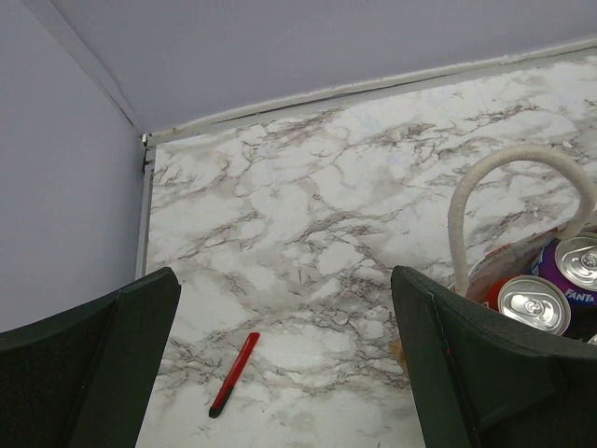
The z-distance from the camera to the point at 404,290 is 0.13 m.
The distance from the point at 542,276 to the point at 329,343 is 0.23 m.
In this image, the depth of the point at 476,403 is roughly 0.08 m.
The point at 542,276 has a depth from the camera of 0.32 m.
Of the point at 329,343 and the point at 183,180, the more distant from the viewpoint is the point at 183,180.
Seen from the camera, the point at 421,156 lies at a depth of 0.51 m.
